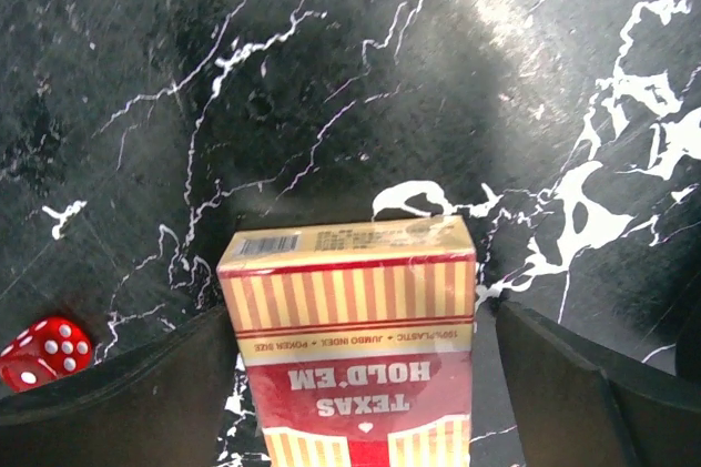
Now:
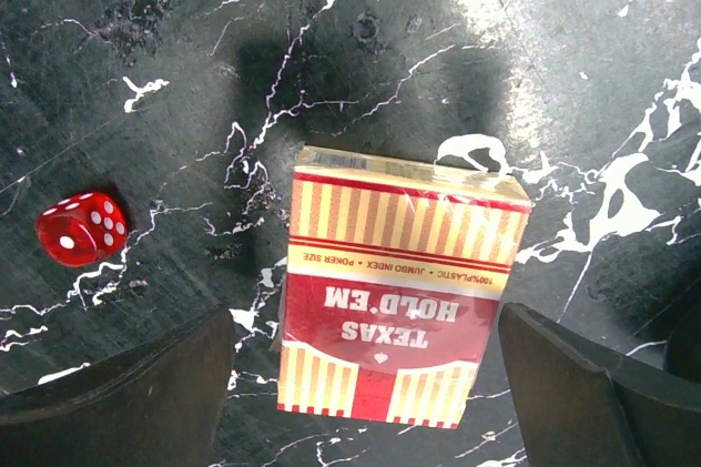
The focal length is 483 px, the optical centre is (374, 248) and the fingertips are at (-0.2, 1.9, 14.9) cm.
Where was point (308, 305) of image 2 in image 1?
[276, 392]
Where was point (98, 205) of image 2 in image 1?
[52, 333]
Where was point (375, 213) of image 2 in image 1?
[313, 293]
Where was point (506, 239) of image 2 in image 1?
[457, 290]
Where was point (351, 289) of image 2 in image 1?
[314, 369]
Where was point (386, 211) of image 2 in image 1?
[324, 289]
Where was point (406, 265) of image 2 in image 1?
[362, 336]
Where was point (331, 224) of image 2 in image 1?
[272, 313]
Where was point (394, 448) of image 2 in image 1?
out of view
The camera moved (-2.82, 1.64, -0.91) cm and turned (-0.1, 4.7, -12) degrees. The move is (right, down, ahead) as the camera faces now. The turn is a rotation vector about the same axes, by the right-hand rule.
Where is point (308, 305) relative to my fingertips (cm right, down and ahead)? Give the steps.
Same point in image 1: (276, 392)
Lens distortion: small
With the camera's turn undone = (276, 392) rotated by (0.1, -4.7, 12) degrees = (206, 366)
Disparity in x = 206 - 308 = -102 px
Pixels from centre = 206 - 374 = -168 px
Depth = (focal length · move right - pixels from centre · move ahead) / disparity = (483 · (-2.82) - (-168) · (-0.91)) / (-102) = (-1362.06 - 152.88) / (-102) = -1514.94 / (-102) = 14.9 cm
Right of the camera = (x - centre x) · depth / focal length = (308 - 374) · 14.9 / 483 = -2.0 cm
Down from the camera = (y - centre y) · depth / focal length = (305 - 248) · 14.9 / 483 = 1.8 cm
Offset = (right, down, depth) - fingertips = (-2.0, 1.8, 14.9) - (-0.2, 1.9, 14.9) = (-1.8, -0.1, 0.0) cm
Would closing now pinch that exact spot? yes
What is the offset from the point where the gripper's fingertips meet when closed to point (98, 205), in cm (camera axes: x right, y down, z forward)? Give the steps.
Same point in image 1: (52, 333)
Lens distortion: small
With the camera's turn undone = (52, 333) rotated by (0.1, -4.7, 12) degrees = (-20, 260)
Disparity in x = -20 - 98 = -118 px
Pixels from centre = -20 - 374 = -394 px
Depth = (focal length · move right - pixels from centre · move ahead) / disparity = (483 · (-2.82) - (-394) · (-0.91)) / (-118) = (-1362.06 - 358.54) / (-118) = -1720.6 / (-118) = 14.6 cm
Right of the camera ≈ -8.5 cm
Down from the camera ≈ -1.3 cm
Offset = (right, down, depth) - fingertips = (-8.5, -1.3, 14.6) - (-0.2, 1.9, 14.9) = (-8.3, -3.2, -0.3) cm
Would closing now pinch that exact spot? no
